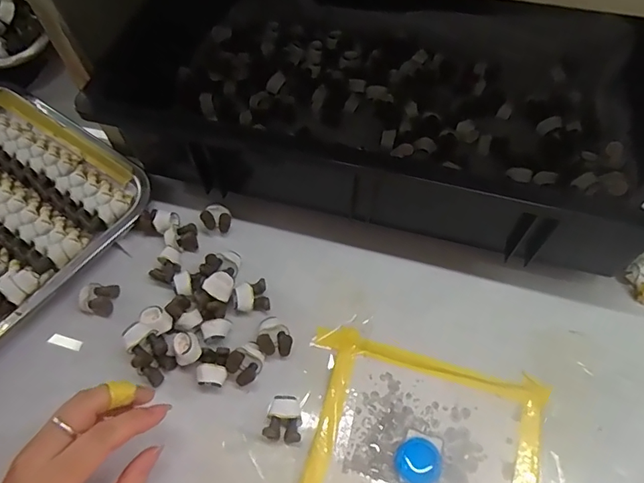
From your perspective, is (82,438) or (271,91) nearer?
(82,438)

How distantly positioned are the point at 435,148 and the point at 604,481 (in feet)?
0.911

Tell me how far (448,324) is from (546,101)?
24.6cm

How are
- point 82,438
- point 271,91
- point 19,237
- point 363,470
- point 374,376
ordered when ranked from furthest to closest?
point 271,91
point 19,237
point 374,376
point 363,470
point 82,438

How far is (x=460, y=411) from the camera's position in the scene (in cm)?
33.1

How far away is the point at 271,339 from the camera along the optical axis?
1.132ft

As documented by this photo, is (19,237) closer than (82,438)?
No

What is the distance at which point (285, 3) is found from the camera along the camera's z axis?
0.524 metres

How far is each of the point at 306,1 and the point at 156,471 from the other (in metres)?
0.490

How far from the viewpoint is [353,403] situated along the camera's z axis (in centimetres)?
33.2

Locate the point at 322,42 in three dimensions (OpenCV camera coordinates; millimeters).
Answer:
(0, -206, 484)

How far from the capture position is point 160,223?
0.393 m

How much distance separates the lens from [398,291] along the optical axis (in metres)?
0.377

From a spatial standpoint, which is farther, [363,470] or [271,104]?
[271,104]

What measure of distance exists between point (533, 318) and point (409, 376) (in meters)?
0.111

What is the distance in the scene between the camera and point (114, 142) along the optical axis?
1.526 feet

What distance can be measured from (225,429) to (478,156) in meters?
0.305

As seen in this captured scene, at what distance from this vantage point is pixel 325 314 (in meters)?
0.368

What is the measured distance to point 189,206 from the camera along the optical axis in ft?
1.426

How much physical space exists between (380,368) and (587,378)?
152 millimetres

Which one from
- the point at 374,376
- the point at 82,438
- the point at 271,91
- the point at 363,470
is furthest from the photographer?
the point at 271,91

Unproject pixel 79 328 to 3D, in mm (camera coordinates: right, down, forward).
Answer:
(-189, 68, 364)

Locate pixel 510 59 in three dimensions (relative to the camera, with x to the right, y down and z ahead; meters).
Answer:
(0.188, -0.182, 0.467)
